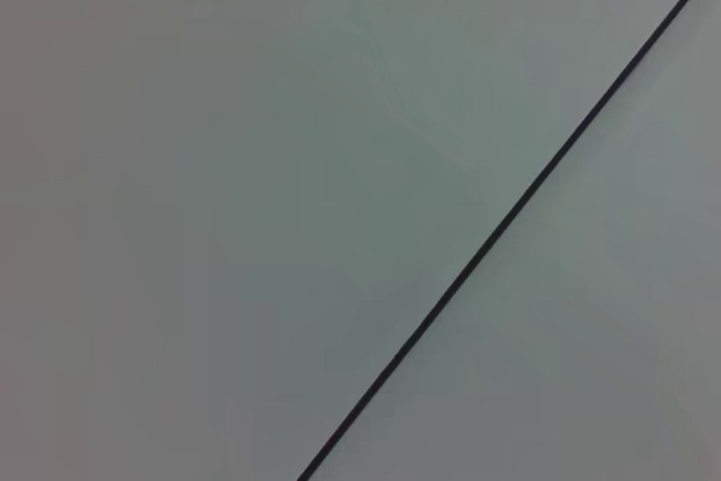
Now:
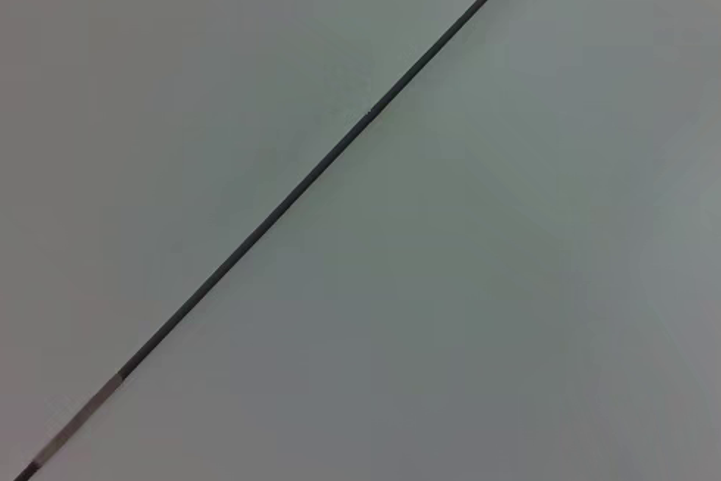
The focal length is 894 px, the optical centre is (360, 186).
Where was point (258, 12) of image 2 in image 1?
[376, 158]
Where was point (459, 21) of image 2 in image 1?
[565, 146]
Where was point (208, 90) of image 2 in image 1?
[336, 235]
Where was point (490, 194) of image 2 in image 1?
[613, 312]
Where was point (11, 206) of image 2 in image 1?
[169, 359]
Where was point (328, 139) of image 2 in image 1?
[451, 270]
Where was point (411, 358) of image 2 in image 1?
out of view
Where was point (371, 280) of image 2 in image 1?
[504, 405]
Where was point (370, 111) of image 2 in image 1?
[487, 239]
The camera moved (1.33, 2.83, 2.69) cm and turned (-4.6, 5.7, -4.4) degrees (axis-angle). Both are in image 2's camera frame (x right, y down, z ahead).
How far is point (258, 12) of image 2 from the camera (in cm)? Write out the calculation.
Same point in image 1: (376, 158)
Lens distortion: small
Without the rotation = (376, 158) rotated by (4.6, -5.7, 4.4) degrees = (292, 84)
Shift in y = 84 − 12 = 72 px
Pixels from centre = 84 − 186 = -102 px
Depth = (focal length × move down − pixels from centre × move ahead) ÷ shift = (894 × 2.83 − (-102) × 2.69) ÷ 72 = (2530.02 − (-274.38)) ÷ 72 = 2804.4 ÷ 72 = 39.0 cm
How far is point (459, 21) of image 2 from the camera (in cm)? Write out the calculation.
Same point in image 1: (565, 146)
Lens distortion: small
Without the rotation = (565, 146) rotated by (4.6, -5.7, 4.4) degrees = (479, 87)
Shift in y = 87 − 21 = 66 px
Pixels from centre = 87 − 186 = -99 px
Depth = (focal length × move down − pixels from centre × move ahead) ÷ shift = (894 × 2.83 − (-99) × 2.69) ÷ 66 = (2530.02 − (-266.31)) ÷ 66 = 2796.33 ÷ 66 = 42.4 cm
